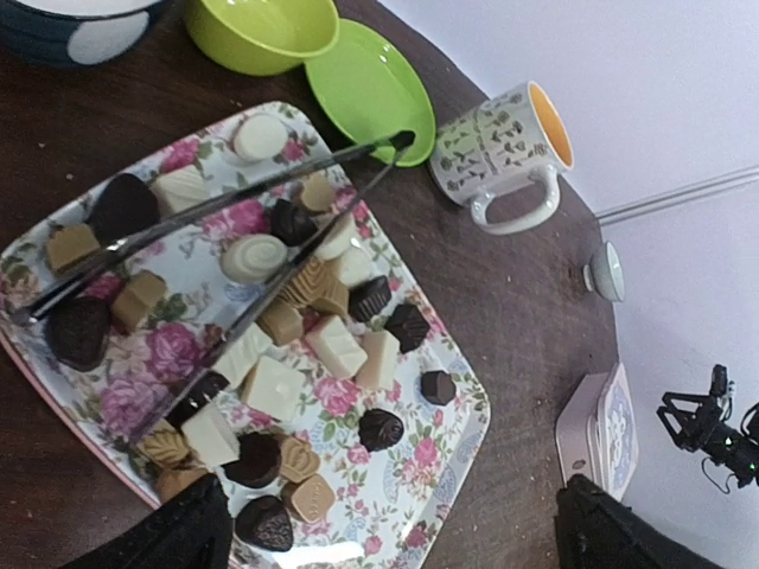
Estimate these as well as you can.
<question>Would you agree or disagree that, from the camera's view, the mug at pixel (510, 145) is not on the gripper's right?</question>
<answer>Disagree</answer>
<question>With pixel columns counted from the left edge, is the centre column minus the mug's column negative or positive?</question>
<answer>Negative</answer>
